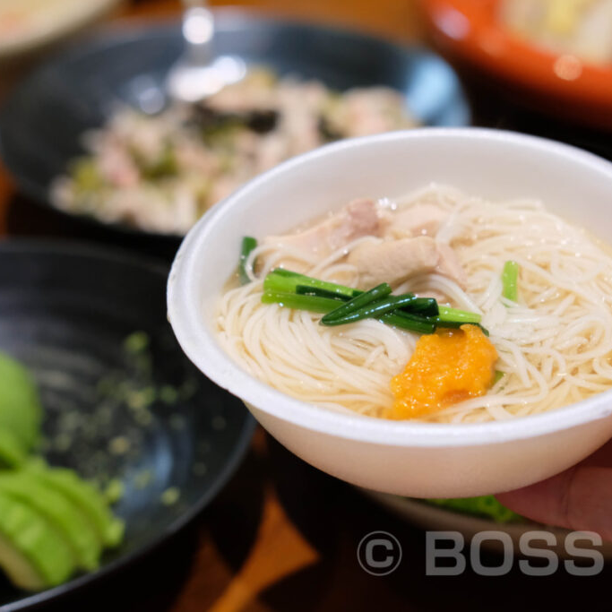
Operator: Is distance camera to the green onion piece at pixel (413, 306) smaller than 10 cm? Reply YES or NO.
Robot: NO
Operator: Estimate the true distance between the black ceramic bowl at pixel (149, 63) and the green onion piece at pixel (413, 306). (Unit: centimetres)
Robot: 33.7
Operator: From the camera's point of view, is the spot at pixel (146, 293) more than 17 cm away? Reply YES or NO.
Robot: YES
